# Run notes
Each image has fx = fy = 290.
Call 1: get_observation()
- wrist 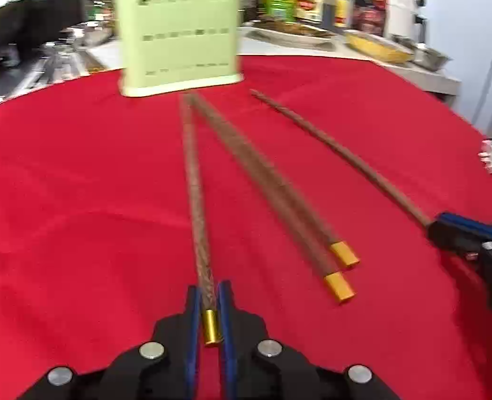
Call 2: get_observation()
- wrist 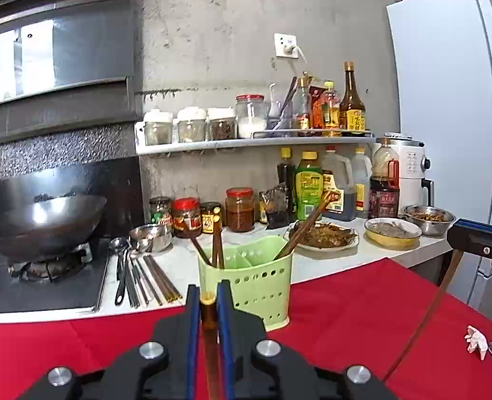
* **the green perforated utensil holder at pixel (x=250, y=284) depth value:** 41.0 centimeters.
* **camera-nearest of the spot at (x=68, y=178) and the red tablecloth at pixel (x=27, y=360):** The red tablecloth at pixel (x=27, y=360).
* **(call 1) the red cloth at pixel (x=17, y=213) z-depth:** 15.6 centimeters.
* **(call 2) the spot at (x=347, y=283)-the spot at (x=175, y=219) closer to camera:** The spot at (x=347, y=283).
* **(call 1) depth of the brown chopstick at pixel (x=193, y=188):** 18.5 centimeters.
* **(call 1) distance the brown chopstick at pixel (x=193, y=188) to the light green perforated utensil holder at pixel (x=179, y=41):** 19.1 centimeters.
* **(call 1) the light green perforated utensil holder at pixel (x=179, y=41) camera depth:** 27.6 centimeters.
